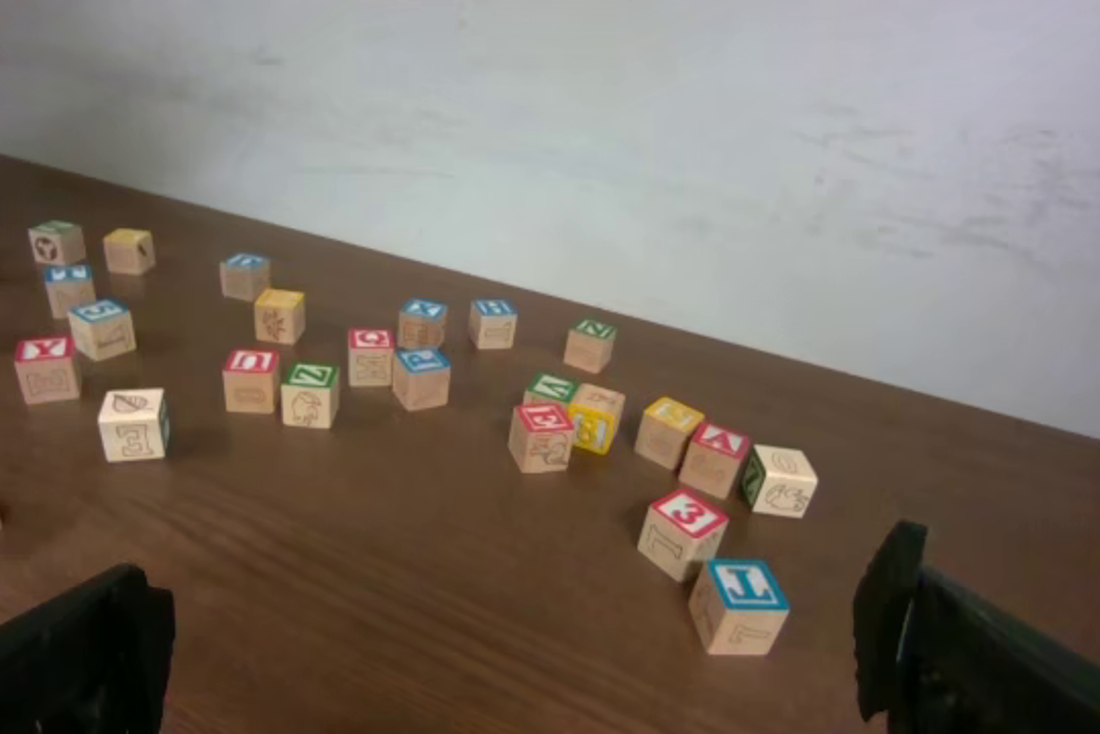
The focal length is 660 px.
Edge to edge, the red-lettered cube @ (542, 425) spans 4 cm.
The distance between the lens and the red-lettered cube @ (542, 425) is 39 cm.
